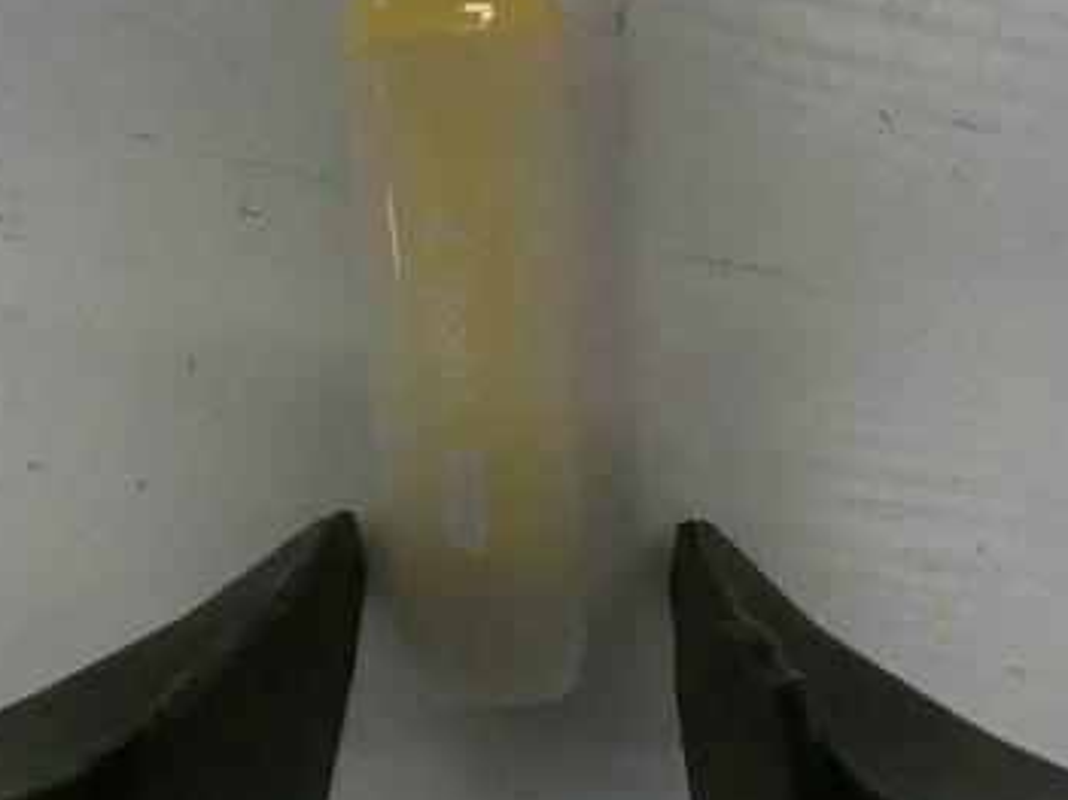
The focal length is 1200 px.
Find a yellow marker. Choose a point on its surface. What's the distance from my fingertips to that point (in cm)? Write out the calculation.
Where the fingertips would meet: at (513, 552), depth ~ 14.9 cm
Yellow marker: at (464, 187), depth ~ 12.8 cm
Ahead = object depth - fingertip depth = 12.8 - 14.9 = -2.1 cm
Right of the fingertips ~ -0.4 cm
Down from the fingertips ~ -4.1 cm
Distance = sqrt(ahead**2 + right**2 + down**2) = sqrt((-2.1)**2 + (-0.4)**2 + (-4.1)**2) = 4.6 cm
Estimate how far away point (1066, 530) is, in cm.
14.8
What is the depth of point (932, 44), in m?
0.133
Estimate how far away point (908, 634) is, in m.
0.153
